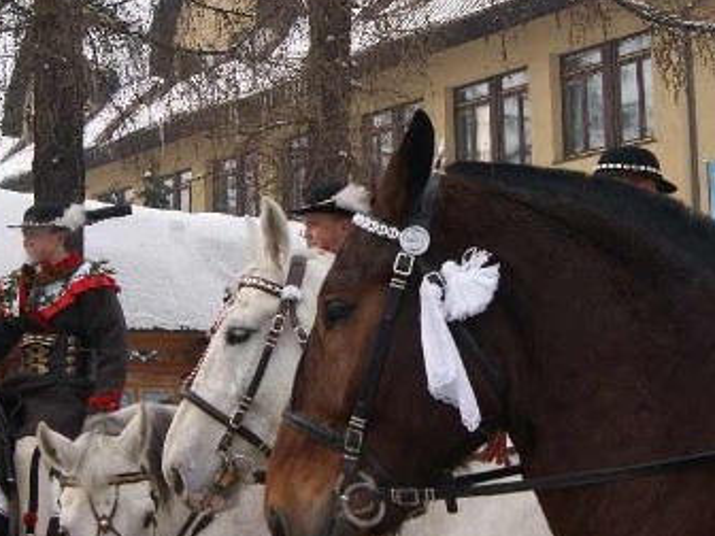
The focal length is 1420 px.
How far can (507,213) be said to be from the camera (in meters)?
3.05

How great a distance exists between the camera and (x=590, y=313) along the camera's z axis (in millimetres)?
2989

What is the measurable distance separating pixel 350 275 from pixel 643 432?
2.23ft

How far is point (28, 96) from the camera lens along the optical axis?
10.1 metres

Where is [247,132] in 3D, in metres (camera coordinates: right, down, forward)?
(-0.82, -1.01, 10.55)

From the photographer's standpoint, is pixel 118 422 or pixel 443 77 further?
pixel 443 77

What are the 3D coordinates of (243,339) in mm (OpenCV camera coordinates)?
(-405, 252, 5039)

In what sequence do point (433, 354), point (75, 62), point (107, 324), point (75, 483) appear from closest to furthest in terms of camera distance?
point (433, 354) → point (75, 483) → point (107, 324) → point (75, 62)

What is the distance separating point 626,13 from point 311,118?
10.00 ft

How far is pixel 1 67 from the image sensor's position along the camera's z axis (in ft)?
33.0

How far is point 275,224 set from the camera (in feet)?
16.8

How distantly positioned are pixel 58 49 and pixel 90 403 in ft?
11.7

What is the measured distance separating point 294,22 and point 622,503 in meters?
7.99

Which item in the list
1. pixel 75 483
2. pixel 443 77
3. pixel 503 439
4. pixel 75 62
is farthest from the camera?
pixel 443 77

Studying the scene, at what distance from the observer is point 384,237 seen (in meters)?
2.97

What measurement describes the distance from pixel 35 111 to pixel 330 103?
2149mm

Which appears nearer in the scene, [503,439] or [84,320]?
[503,439]

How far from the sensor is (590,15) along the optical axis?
466 inches

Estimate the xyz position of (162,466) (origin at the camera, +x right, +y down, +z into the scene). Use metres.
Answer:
(-0.69, 0.70, 5.03)

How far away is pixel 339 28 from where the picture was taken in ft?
34.6

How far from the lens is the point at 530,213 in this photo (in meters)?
3.06

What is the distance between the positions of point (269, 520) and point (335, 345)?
391 mm
